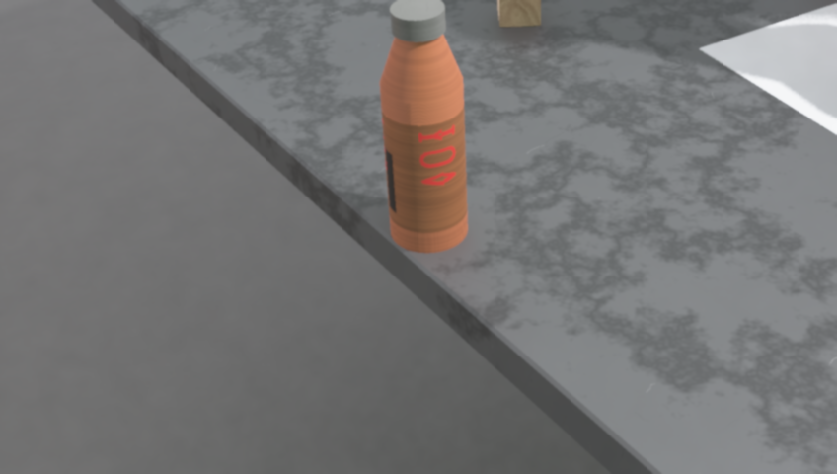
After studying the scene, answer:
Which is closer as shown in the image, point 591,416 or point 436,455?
point 591,416

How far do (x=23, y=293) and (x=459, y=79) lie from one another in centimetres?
130.9

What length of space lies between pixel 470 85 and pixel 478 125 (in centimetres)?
5.6

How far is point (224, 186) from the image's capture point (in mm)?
2072

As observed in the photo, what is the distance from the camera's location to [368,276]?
1.863 meters

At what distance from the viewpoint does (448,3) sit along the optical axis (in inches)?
40.78

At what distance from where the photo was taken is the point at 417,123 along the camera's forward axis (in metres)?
0.714

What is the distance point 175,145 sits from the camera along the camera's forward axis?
2179mm

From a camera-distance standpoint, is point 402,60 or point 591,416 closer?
point 591,416

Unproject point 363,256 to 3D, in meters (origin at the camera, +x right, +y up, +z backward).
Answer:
(-0.081, -0.029, -1.902)

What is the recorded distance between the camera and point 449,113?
717 mm

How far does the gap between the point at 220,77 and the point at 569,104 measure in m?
0.260

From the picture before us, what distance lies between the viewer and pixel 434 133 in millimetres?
719

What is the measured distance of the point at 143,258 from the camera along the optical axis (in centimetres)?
192.5

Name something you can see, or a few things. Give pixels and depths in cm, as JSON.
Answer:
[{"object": "bottle", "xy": [423, 130], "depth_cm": 71.7}]

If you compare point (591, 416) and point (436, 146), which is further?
point (436, 146)

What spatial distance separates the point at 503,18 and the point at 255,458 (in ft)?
2.565

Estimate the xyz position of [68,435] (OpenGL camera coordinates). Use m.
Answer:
(-0.444, -0.252, -1.627)
